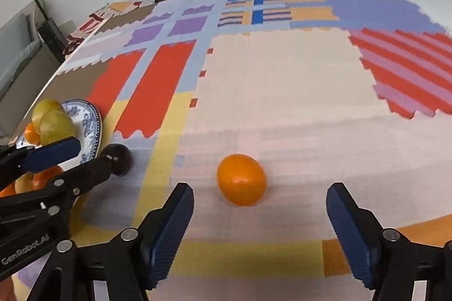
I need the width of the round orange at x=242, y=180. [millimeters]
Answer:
35 millimeters.
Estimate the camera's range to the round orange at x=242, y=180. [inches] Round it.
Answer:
6 inches.
